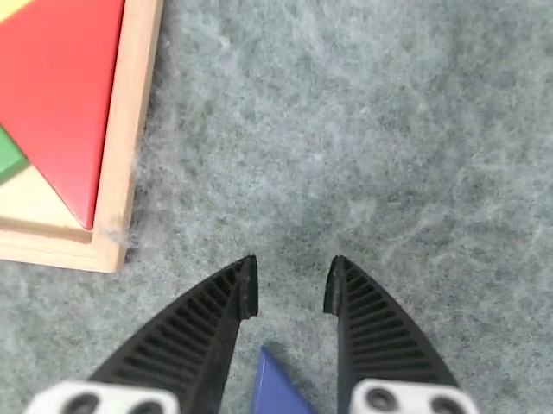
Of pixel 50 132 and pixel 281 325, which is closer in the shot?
pixel 50 132

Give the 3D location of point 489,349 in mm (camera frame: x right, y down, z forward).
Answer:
(86, 60, 165)

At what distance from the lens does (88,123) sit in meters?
0.13

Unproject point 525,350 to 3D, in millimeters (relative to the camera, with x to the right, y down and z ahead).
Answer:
(103, 61, 167)

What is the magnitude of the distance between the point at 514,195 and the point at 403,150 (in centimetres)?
4.9

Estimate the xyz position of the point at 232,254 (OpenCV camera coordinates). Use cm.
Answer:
(-2.0, 1.8, 15.0)

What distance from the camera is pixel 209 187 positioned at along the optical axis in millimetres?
145

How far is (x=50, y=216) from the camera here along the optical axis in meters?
0.14

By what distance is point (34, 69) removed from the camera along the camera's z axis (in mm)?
127

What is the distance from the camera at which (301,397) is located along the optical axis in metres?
0.15

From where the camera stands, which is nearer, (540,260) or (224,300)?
(224,300)

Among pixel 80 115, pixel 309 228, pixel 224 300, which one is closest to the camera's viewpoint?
pixel 224 300

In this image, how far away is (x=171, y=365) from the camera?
0.08 metres

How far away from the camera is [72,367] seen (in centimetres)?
14.7

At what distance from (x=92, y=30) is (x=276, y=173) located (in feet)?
0.25

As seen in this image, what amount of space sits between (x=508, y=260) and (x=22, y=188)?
0.19 metres

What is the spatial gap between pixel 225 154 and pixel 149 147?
0.03 m

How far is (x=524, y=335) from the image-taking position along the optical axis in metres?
0.17

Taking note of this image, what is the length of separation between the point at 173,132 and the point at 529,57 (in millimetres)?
140

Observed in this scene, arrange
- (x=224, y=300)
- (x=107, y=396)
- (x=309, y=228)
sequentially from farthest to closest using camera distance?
1. (x=309, y=228)
2. (x=224, y=300)
3. (x=107, y=396)

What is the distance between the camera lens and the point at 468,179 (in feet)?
0.51
